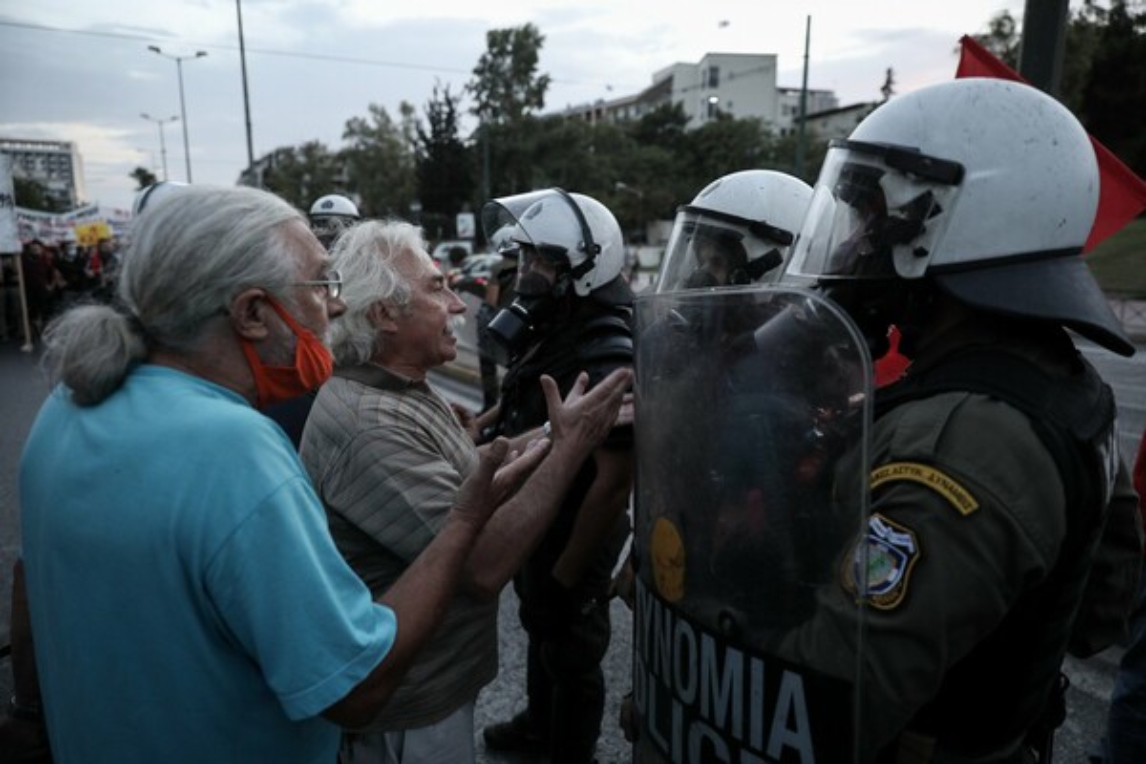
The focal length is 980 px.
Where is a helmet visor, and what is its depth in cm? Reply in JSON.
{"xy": [873, 214], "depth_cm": 108.0}
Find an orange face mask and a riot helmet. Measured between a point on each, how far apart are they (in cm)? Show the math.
Orange face mask: at (293, 375), depth ≈ 105.9 cm
Riot helmet: at (963, 209), depth ≈ 105.7 cm
Offset across the image ≈ 74.8 cm
Depth offset = 105.9 - 105.7 = 0.2 cm
Distance = sqrt(offset across the image^2 + depth offset^2) = sqrt(74.8^2 + 0.2^2) = 74.8 cm
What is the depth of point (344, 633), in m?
0.997
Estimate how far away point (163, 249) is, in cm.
102.6
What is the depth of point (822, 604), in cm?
97.8
